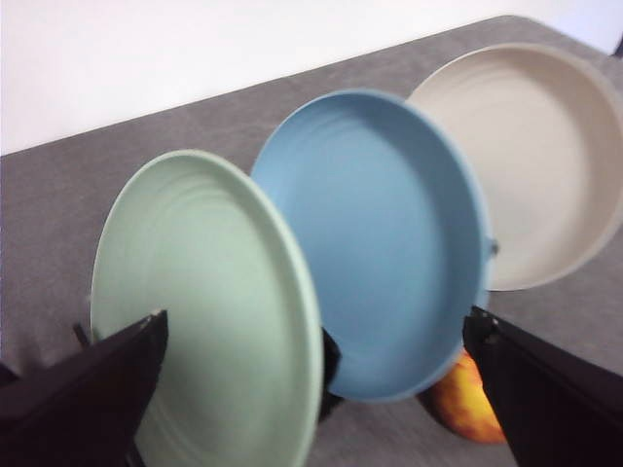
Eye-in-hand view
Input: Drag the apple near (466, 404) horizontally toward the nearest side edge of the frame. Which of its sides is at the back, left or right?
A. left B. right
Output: A
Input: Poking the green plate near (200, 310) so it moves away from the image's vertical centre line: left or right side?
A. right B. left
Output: A
